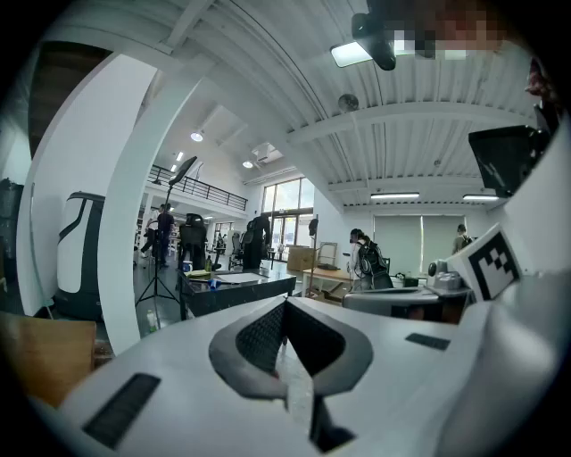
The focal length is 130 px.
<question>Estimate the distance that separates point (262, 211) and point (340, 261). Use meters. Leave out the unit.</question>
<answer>4.857</answer>
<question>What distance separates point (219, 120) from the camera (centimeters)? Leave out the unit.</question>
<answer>453.5</answer>
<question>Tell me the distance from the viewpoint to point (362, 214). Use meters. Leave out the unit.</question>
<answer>4.605</answer>
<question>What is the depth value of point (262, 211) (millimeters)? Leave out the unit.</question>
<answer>7518</answer>
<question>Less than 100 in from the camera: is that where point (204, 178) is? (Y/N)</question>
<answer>N</answer>
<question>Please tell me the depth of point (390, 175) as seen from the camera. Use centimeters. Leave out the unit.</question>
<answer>248.3</answer>
